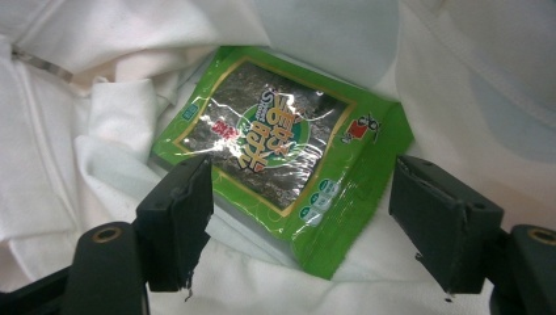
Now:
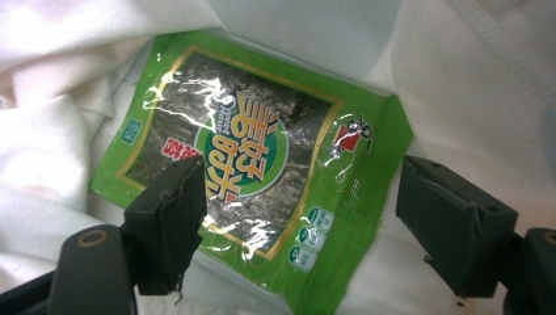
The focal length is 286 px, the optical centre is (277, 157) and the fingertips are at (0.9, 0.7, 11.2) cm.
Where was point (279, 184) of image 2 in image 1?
[299, 160]
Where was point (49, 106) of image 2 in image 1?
[137, 84]
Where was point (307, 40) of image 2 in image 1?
[331, 56]
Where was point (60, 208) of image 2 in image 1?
[130, 157]
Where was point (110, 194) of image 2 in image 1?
[165, 155]
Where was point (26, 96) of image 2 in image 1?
[124, 76]
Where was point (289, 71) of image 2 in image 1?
[316, 79]
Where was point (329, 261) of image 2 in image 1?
[333, 225]
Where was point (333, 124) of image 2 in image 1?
[347, 119]
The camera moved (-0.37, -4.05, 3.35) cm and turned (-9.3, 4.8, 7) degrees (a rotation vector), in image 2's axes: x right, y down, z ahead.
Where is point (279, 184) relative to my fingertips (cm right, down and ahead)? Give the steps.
In image 1: (299, 160)
Lens distortion: small
Corrected for the turn = (299, 160) rotated by (9.3, -4.8, -7) degrees = (272, 112)
Shift in y = 112 - 184 = -72 px
Pixels from centre = 112 - 157 = -45 px
Depth = (focal length * move down - pixels from centre * move ahead) / shift = (286 * (-4.05) - (-45) * 3.35) / (-72) = (-1158.3 - (-150.75)) / (-72) = -1007.55 / (-72) = 14.0 cm
Right of the camera = (x - centre x) * depth / focal length = (279 - 277) * 14.0 / 286 = 0.1 cm
Down from the camera = (y - centre y) * depth / focal length = (184 - 157) * 14.0 / 286 = 1.3 cm
From the fingertips = (right, down, depth) - fingertips = (0.1, 1.3, 14.0) - (0.9, 0.7, 11.2) = (-0.8, 0.6, 2.8) cm
Would closing now pinch that exact spot? no
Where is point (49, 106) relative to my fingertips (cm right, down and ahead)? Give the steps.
In image 1: (137, 84)
Lens distortion: small
Corrected for the turn = (137, 84) rotated by (9.3, -4.8, -7) degrees = (85, 49)
Shift in y = 49 - 106 = -57 px
Pixels from centre = 49 - 157 = -108 px
Depth = (focal length * move down - pixels from centre * move ahead) / shift = (286 * (-4.05) - (-108) * 3.35) / (-57) = (-1158.3 - (-361.8)) / (-57) = -796.5 / (-57) = 14.0 cm
Right of the camera = (x - centre x) * depth / focal length = (49 - 277) * 14.0 / 286 = -11.2 cm
Down from the camera = (y - centre y) * depth / focal length = (106 - 157) * 14.0 / 286 = -2.5 cm
From the fingertips = (right, down, depth) - fingertips = (-11.2, -2.5, 14.0) - (0.9, 0.7, 11.2) = (-12.1, -3.2, 2.8) cm
Would closing now pinch that exact spot? no
